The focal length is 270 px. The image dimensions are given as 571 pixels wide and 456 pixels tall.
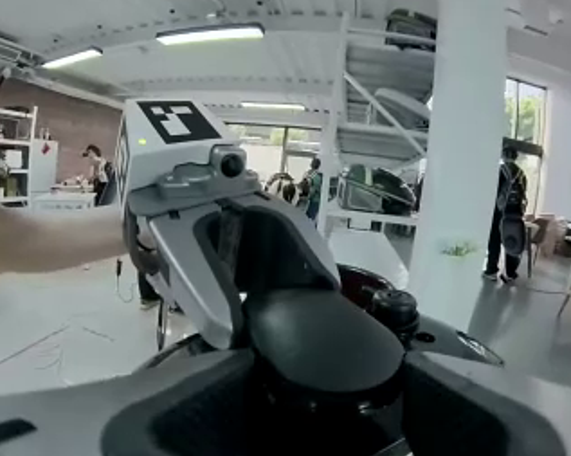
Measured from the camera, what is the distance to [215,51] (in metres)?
3.558

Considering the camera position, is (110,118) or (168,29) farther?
(110,118)

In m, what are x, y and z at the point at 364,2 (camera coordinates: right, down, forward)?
(0.661, -2.103, 2.011)

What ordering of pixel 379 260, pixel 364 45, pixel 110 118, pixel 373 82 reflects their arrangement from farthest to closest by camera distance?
1. pixel 110 118
2. pixel 379 260
3. pixel 373 82
4. pixel 364 45

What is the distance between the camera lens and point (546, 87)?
157.62 inches

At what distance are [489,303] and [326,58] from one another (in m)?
3.644

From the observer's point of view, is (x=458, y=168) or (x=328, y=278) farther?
(x=458, y=168)

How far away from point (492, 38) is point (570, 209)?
6.234 m

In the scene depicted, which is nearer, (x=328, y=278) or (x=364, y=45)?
(x=328, y=278)

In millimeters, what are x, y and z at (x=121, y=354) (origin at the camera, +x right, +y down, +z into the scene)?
(-1085, 809, 1600)

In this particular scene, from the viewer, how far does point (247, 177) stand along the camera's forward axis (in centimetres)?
21.0

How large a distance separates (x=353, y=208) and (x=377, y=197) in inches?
5.08

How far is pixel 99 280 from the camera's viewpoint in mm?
2650

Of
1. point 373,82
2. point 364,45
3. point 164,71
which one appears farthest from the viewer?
point 164,71

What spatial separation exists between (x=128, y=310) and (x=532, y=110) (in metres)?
7.844

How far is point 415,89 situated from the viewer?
5.060 feet

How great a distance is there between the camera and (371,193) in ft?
4.112

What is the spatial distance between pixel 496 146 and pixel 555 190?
5.982 meters

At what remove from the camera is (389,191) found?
1.258 meters

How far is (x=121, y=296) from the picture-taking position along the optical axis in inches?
92.74

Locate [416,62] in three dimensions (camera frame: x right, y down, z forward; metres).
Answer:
(0.660, -0.875, 1.175)

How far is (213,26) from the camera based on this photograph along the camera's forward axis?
2291 millimetres

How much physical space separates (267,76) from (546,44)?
5713 mm
